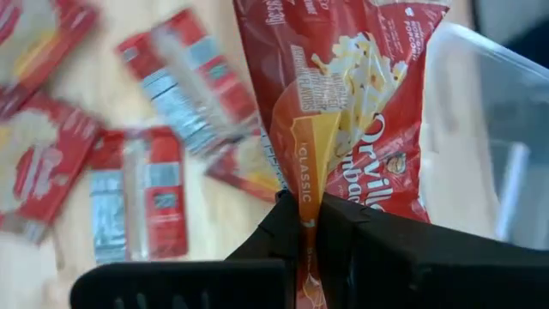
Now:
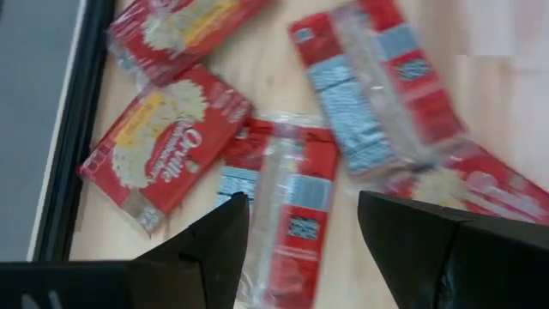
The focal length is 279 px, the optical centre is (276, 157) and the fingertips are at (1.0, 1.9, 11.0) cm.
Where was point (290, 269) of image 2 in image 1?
[163, 230]
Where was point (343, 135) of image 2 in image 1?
[178, 128]
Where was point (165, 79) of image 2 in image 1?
[7, 112]
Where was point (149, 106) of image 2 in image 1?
out of view
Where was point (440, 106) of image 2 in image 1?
[240, 95]
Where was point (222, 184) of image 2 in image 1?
[94, 187]
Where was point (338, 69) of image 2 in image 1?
[164, 78]
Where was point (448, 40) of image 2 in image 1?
[238, 46]
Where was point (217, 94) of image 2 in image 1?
[65, 116]
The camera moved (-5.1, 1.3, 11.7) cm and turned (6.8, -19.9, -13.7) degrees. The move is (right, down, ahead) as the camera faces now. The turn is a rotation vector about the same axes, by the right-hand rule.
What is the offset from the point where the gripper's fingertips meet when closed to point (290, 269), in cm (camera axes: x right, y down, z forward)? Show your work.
Match in image 1: (163, 230)
Lens distortion: small
With the camera's turn undone = (163, 230) rotated by (-6.8, 19.9, 13.7) degrees = (246, 242)
Disparity in x = 246 - 290 = -44 px
Pixels from centre = 246 - 276 = -30 px
Depth = (focal length · move right - pixels from centre · move ahead) / disparity = (279 · (-5.1) - (-30) · 11.7) / (-44) = (-1422.9 - (-351)) / (-44) = -1071.9 / (-44) = 24.4 cm
Right of the camera = (x - centre x) · depth / focal length = (290 - 276) · 24.4 / 279 = 1.2 cm
Down from the camera = (y - centre y) · depth / focal length = (269 - 157) · 24.4 / 279 = 9.8 cm
From the fingertips = (right, down, depth) - fingertips = (1.2, 9.8, 24.4) - (1.0, 1.9, 11.0) = (0.2, 7.9, 13.4) cm
Is that point where the fingertips would close? no
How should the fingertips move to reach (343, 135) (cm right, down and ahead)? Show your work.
Match in image 1: (178, 128)
Lens distortion: small
With the camera's turn undone = (178, 128) rotated by (-6.8, 19.9, 13.7) degrees = (283, 152)
Disparity in x = 283 - 343 = -60 px
Pixels from centre = 283 - 276 = 7 px
Depth = (focal length · move right - pixels from centre · move ahead) / disparity = (279 · (-5.1) - 7 · 11.7) / (-60) = (-1422.9 - 81.9) / (-60) = -1504.8 / (-60) = 25.1 cm
Right of the camera = (x - centre x) · depth / focal length = (343 - 276) · 25.1 / 279 = 6.0 cm
Down from the camera = (y - centre y) · depth / focal length = (135 - 157) · 25.1 / 279 = -2.0 cm
From the fingertips = (right, down, depth) - fingertips = (6.0, -2.0, 25.1) - (1.0, 1.9, 11.0) = (5.0, -3.9, 14.1) cm
Is that point where the fingertips would close? no
